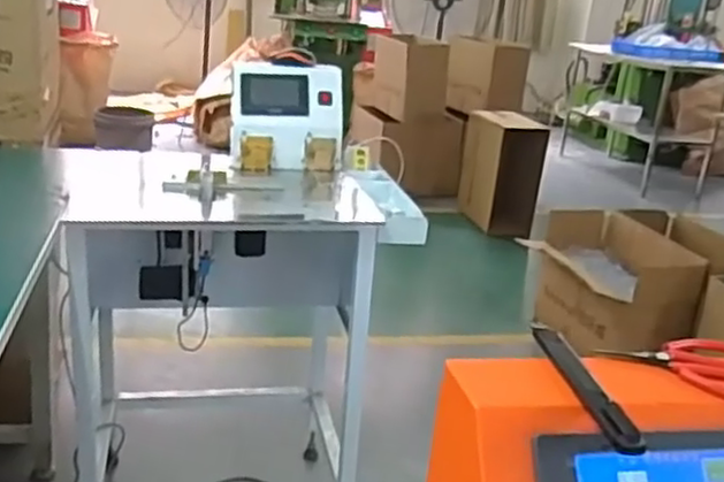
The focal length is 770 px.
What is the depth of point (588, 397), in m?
0.417
